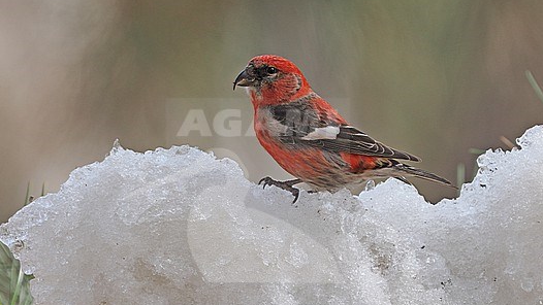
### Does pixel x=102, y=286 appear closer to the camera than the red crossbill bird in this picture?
Yep.

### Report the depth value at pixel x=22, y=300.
96.0 centimeters.

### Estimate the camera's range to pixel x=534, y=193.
70.4 centimeters.

